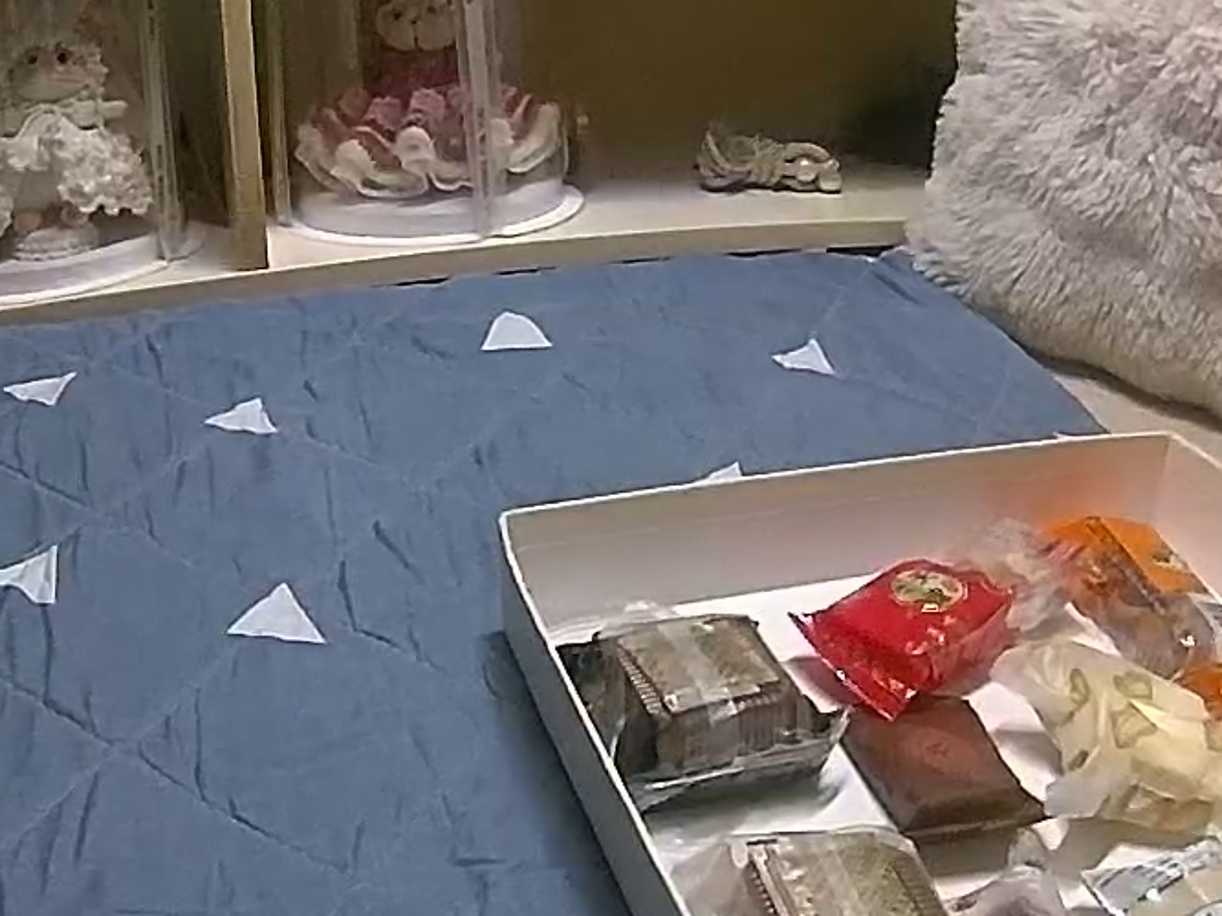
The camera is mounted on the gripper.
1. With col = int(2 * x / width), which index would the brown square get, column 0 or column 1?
column 1
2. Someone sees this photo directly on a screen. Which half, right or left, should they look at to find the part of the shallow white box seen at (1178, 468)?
right
